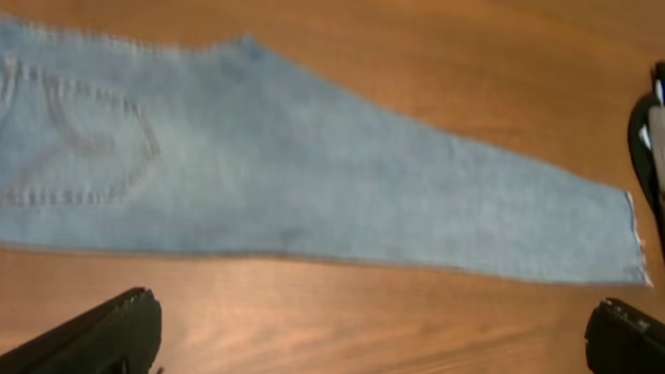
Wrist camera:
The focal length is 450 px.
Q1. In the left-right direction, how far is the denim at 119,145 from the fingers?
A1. 0.255m to the left

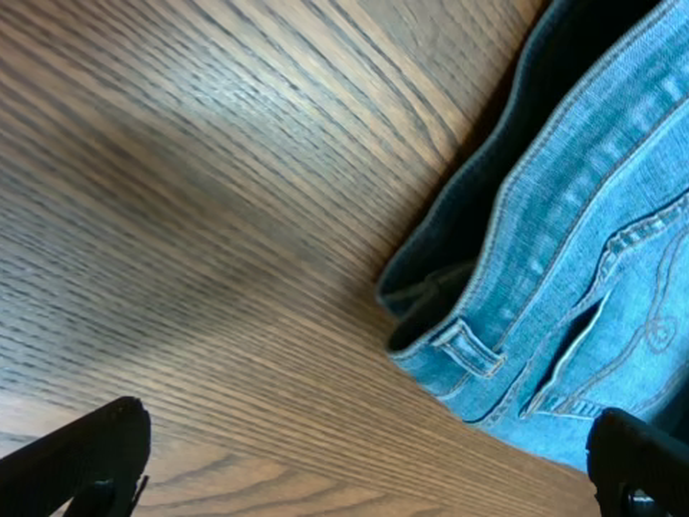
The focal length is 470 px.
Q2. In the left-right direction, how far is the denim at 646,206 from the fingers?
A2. 0.115m to the right

